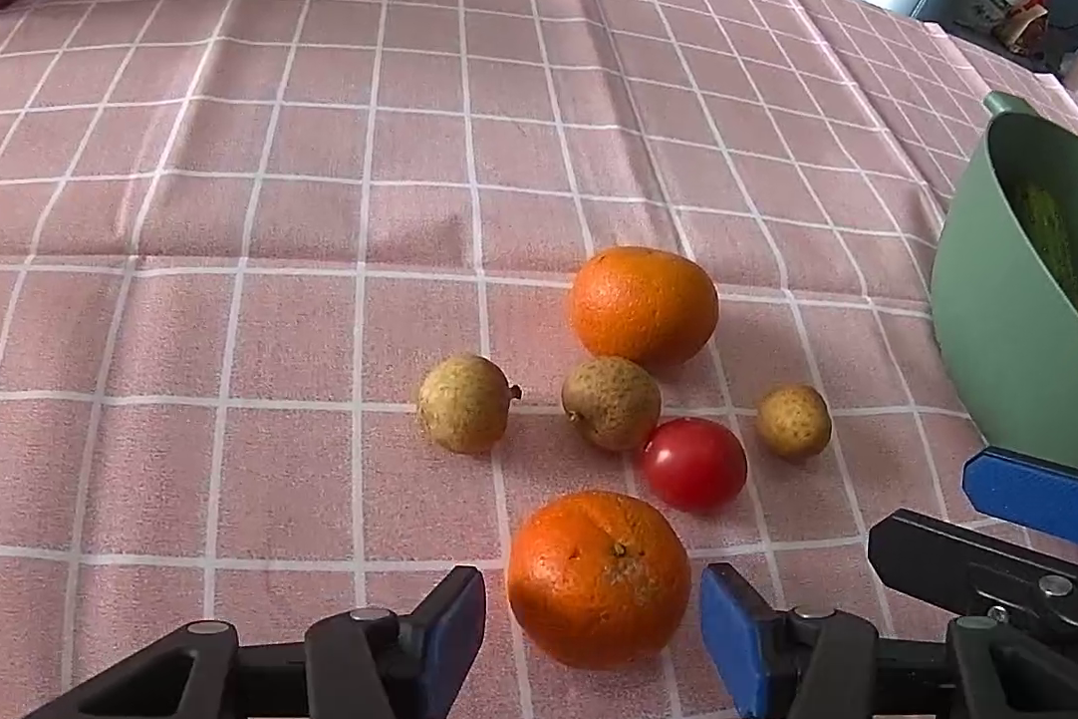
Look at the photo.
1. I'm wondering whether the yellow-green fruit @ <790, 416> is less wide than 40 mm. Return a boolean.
True
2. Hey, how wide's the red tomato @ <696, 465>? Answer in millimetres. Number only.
30
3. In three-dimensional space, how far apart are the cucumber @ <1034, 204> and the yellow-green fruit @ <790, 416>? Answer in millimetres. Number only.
180
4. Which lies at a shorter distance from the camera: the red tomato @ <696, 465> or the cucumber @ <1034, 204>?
red tomato
